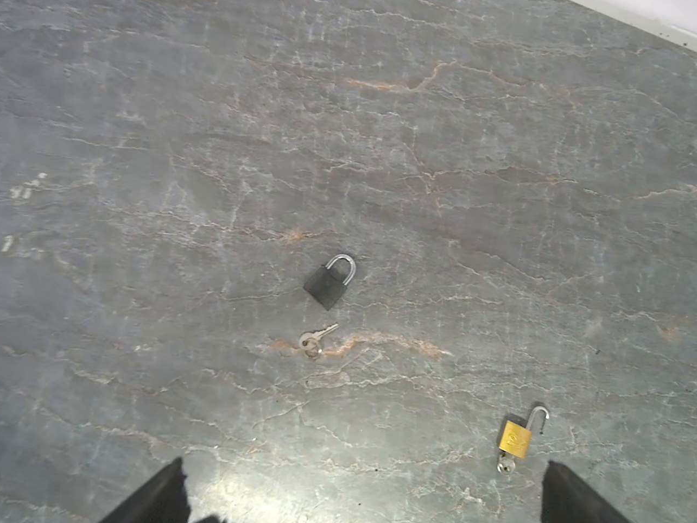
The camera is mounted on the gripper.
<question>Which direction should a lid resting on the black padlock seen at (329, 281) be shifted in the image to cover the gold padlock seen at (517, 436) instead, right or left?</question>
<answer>Right</answer>
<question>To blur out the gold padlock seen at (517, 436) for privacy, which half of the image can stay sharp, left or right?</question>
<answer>Left</answer>
